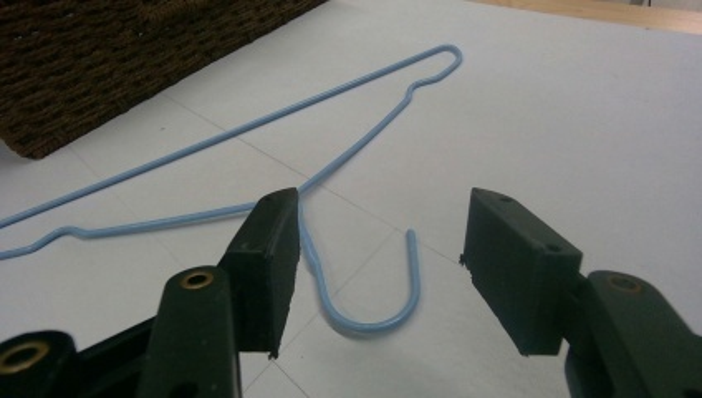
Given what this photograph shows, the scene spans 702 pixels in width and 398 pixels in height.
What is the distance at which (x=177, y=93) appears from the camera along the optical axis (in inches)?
13.44

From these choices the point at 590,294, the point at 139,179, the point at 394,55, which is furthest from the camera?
the point at 394,55

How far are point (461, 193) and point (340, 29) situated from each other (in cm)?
26.4

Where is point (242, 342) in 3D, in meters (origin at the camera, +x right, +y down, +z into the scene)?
(-0.023, 0.030, 0.075)

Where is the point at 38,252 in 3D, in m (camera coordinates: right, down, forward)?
(-0.198, 0.035, 0.227)

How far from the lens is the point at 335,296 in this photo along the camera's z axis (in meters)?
0.179

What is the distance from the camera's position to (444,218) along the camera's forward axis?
202 millimetres

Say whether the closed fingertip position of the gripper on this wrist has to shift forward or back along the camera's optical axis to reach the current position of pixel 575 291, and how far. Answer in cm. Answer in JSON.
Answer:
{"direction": "back", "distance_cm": 4.3}

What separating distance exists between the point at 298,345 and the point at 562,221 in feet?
0.489

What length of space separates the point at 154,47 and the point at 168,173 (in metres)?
0.145

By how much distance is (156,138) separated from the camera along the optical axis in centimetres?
29.6

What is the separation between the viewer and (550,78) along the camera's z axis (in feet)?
0.913

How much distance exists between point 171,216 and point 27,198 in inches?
5.06

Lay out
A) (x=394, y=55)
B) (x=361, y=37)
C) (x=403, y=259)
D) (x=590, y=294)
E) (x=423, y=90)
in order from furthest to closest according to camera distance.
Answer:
1. (x=361, y=37)
2. (x=394, y=55)
3. (x=423, y=90)
4. (x=403, y=259)
5. (x=590, y=294)

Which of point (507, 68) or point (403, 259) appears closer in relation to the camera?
point (403, 259)

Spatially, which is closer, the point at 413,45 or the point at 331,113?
the point at 331,113

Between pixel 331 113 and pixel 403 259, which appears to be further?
pixel 331 113

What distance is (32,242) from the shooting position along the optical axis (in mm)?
234

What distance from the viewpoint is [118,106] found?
1.061 ft

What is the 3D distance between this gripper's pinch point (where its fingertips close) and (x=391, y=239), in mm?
88

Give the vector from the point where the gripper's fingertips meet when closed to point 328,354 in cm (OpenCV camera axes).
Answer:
(-1.9, 6.3, 4.8)

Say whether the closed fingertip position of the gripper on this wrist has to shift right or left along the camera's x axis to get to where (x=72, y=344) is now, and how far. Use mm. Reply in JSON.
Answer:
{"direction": "left", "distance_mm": 52}

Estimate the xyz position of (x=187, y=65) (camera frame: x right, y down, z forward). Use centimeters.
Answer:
(-16.2, -13.2, 35.7)

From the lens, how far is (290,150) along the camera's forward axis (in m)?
0.262

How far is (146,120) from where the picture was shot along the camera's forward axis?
1.041ft

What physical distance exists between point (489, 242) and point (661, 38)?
336 millimetres

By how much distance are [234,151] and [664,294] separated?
0.264 m
